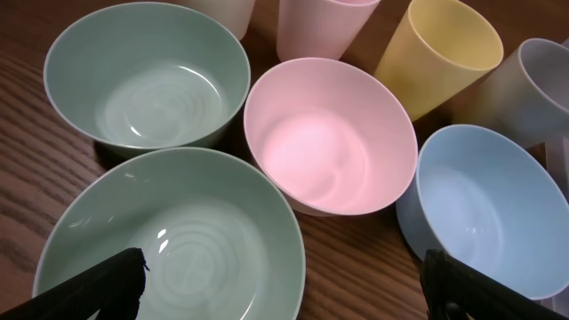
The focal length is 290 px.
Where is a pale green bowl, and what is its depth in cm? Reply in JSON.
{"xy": [184, 204], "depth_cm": 19.0}
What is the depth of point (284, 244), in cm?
16.6
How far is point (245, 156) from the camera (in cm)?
22.0
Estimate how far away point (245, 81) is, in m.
0.20
